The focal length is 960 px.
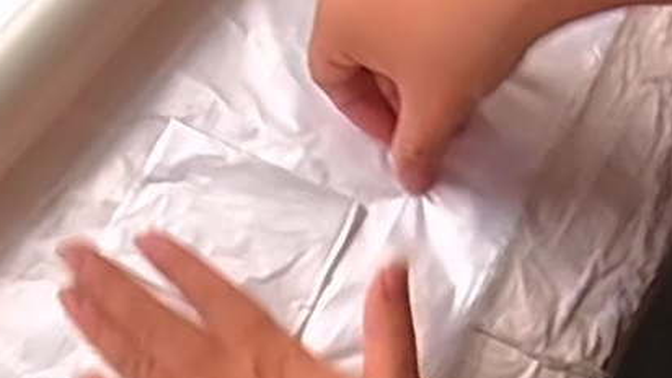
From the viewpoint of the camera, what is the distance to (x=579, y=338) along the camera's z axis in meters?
0.359

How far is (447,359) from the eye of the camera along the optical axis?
1.180 feet

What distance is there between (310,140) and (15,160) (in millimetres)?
120

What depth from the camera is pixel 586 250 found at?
0.368 m

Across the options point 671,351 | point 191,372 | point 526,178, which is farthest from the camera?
point 671,351

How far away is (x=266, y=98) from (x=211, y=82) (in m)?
0.025

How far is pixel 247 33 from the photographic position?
1.353 ft

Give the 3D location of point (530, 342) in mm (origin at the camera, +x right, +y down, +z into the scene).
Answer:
(73, 58, 359)

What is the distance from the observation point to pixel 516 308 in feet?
1.193

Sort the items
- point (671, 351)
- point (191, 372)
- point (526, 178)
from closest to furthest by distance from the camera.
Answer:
point (191, 372) < point (526, 178) < point (671, 351)

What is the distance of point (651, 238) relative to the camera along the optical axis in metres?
0.372

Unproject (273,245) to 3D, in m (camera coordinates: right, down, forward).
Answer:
(-0.024, 0.022, 0.379)

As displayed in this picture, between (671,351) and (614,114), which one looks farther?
(671,351)

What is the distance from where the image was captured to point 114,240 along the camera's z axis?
1.266ft

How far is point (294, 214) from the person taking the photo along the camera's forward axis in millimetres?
381

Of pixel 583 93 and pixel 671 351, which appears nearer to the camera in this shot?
pixel 583 93

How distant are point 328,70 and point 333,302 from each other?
88 millimetres

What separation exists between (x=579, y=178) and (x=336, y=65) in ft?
0.346

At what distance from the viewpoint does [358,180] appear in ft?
1.271

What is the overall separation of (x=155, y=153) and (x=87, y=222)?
3.8cm

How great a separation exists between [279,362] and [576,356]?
113 mm

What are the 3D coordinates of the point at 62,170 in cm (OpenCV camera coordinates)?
(-11.2, -0.8, 40.4)

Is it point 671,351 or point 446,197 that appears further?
point 671,351
